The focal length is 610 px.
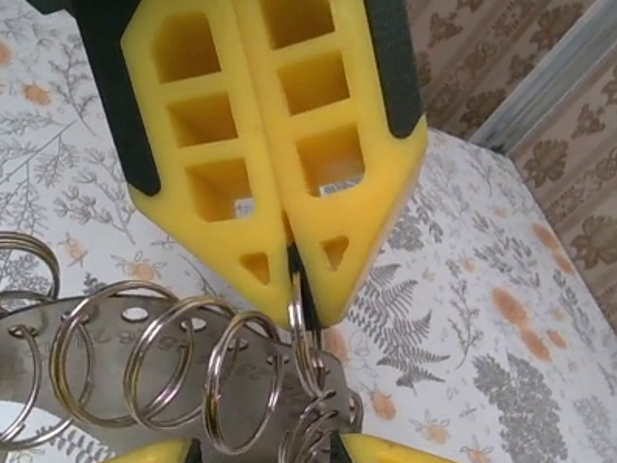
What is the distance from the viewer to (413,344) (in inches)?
18.38

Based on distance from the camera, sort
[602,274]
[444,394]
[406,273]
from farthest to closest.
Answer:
[602,274], [406,273], [444,394]

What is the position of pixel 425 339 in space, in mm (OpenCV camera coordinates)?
(90, 84, 478)

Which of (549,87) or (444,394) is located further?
(549,87)

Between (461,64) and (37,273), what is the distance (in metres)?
0.638

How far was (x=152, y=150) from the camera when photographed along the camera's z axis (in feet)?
0.327

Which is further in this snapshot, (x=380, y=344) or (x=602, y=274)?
(x=602, y=274)

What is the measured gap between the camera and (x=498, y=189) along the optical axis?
74.7 cm

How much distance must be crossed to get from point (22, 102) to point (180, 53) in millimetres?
369

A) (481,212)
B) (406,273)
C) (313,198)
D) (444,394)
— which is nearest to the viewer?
(313,198)

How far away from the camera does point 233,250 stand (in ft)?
0.336

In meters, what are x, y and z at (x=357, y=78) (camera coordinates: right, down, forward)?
(0.007, -0.024, 0.095)

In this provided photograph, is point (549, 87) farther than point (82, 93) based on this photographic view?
Yes

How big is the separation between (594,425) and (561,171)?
387 mm

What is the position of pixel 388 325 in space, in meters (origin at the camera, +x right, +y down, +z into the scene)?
(0.060, 0.072, 0.465)

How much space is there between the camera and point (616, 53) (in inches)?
30.76

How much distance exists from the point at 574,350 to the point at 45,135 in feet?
1.637

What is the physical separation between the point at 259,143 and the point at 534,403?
0.467 meters

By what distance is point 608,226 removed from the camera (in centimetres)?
73.5

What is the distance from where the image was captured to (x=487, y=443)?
437 mm

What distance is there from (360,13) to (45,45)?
1.494ft

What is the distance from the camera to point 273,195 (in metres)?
0.100

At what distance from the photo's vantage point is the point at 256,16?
0.309 feet
